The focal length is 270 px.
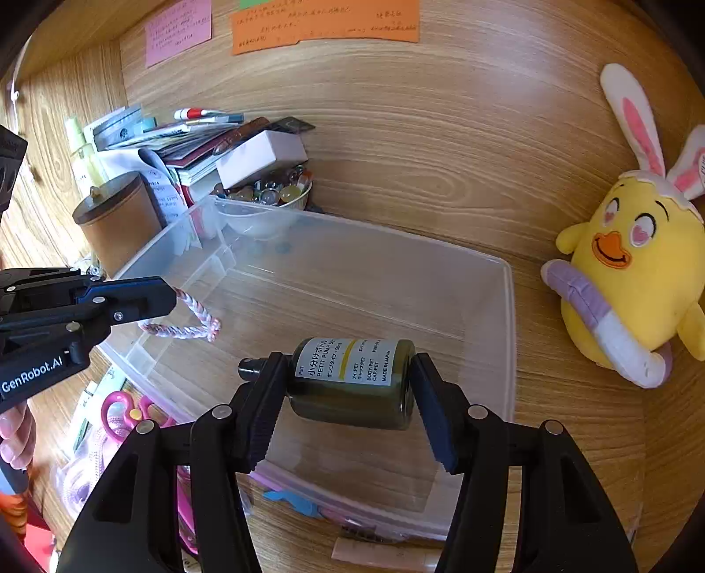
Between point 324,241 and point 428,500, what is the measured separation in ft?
0.642

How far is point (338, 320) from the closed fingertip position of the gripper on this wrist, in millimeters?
90

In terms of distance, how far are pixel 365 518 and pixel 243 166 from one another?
27.8cm

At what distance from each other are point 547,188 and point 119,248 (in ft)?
1.441

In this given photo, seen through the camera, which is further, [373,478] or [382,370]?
[373,478]

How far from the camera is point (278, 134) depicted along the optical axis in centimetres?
22.8

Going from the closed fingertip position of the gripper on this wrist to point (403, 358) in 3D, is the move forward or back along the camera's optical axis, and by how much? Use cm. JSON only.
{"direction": "back", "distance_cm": 2.4}

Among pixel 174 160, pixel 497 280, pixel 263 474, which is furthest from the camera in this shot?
pixel 174 160

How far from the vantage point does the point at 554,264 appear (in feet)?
0.610

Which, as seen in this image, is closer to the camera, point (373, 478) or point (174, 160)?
point (373, 478)

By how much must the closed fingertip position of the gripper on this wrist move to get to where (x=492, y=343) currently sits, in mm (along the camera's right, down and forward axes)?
(83, -8, 12)

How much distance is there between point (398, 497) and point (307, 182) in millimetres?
278

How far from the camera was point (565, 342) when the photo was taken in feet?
0.640

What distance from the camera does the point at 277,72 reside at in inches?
8.49

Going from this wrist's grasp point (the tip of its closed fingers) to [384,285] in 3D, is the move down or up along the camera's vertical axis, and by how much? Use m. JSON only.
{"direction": "up", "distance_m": 0.043}

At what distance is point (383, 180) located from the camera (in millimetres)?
277

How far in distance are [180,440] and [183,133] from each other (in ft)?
0.840

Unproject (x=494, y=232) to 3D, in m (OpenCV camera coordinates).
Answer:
(0.166, -0.069, 0.272)

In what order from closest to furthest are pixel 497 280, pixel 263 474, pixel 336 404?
pixel 263 474, pixel 336 404, pixel 497 280

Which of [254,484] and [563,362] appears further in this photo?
[563,362]

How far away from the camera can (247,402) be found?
8.1 cm

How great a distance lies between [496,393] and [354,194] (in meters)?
0.256

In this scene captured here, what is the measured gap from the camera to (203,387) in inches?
6.90

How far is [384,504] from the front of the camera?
4.92 inches

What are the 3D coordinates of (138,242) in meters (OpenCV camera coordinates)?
(-0.213, -0.052, 0.215)

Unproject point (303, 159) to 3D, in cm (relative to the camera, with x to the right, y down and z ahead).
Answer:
(-4.8, -14.7, 27.3)

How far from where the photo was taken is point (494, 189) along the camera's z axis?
0.239m
